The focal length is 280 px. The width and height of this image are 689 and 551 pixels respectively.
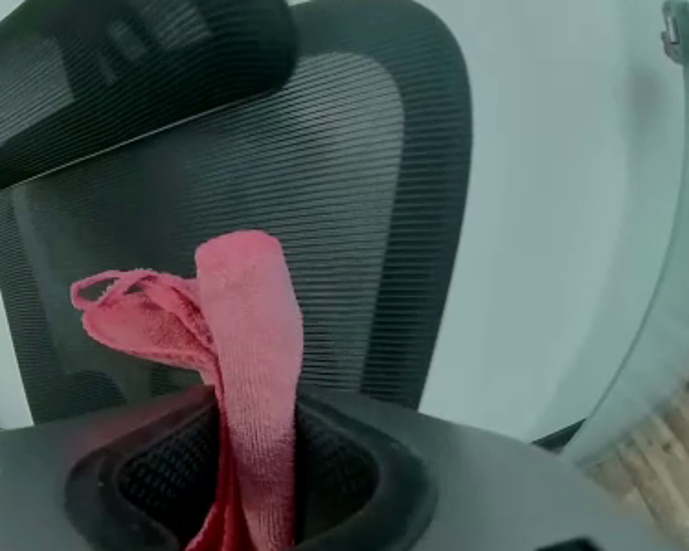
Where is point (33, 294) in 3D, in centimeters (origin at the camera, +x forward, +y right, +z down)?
(18.0, -32.6, 3.2)

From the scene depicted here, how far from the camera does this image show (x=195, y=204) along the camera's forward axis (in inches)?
6.38

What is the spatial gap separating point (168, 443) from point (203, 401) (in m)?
0.021

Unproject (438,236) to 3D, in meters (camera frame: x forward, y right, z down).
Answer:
(0.161, 0.054, -0.022)

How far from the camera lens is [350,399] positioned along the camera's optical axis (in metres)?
0.088

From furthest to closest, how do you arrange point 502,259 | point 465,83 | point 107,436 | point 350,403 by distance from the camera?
point 502,259 > point 465,83 > point 350,403 > point 107,436

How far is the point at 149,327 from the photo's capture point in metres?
0.099

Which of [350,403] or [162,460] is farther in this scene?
[350,403]

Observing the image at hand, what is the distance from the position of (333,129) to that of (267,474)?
0.170m

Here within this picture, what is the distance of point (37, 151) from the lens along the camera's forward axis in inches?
5.02

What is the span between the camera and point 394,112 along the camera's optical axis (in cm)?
14.8

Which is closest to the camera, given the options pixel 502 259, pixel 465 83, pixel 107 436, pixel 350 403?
pixel 107 436

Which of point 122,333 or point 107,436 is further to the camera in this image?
point 122,333

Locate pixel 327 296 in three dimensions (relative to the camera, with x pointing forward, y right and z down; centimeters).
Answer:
(17.4, -1.0, 1.3)

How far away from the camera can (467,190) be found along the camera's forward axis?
15.3cm

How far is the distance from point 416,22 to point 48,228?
35.4 cm

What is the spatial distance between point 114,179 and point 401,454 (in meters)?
0.241

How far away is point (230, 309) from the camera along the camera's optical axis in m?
0.083

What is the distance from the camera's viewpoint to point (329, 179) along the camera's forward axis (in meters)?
0.158

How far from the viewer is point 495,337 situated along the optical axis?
187 mm

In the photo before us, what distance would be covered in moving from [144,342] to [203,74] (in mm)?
139

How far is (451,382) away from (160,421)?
7.18 inches

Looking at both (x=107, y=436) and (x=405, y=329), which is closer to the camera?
(x=107, y=436)
